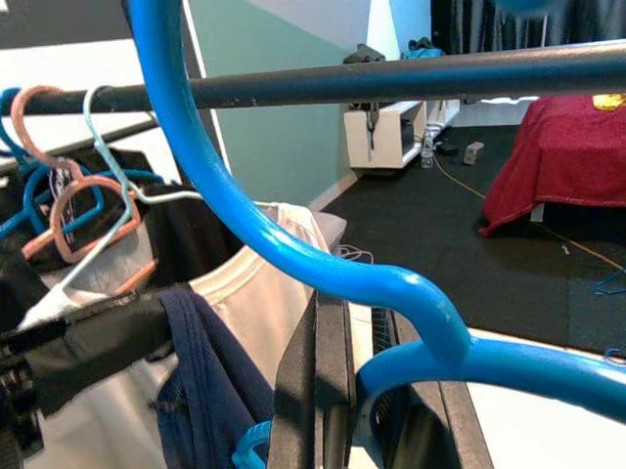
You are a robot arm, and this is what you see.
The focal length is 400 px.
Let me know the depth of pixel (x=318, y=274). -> 62 mm
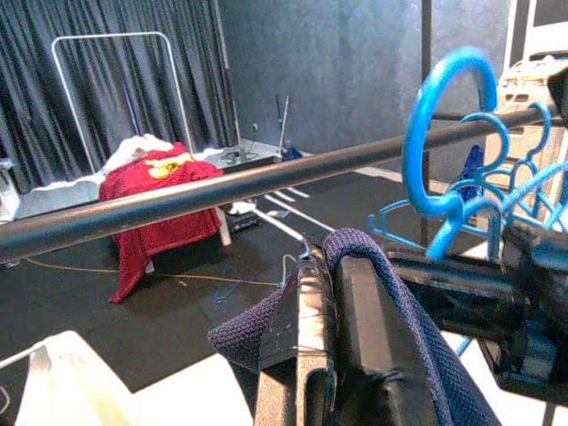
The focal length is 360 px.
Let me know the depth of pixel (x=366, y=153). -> 362 mm
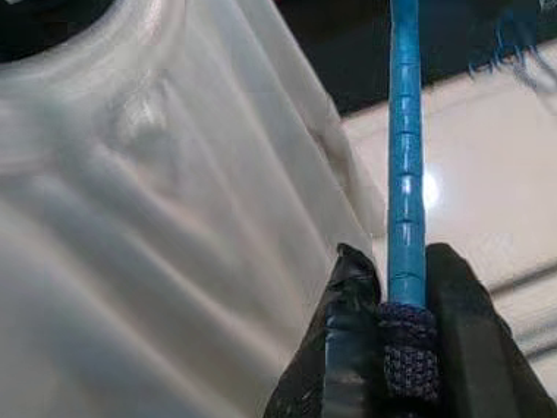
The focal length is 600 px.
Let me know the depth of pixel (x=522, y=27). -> 1233 mm
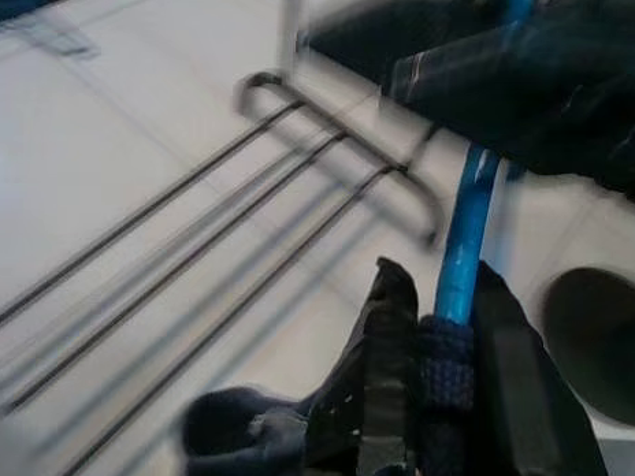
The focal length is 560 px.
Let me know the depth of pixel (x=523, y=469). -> 60 mm
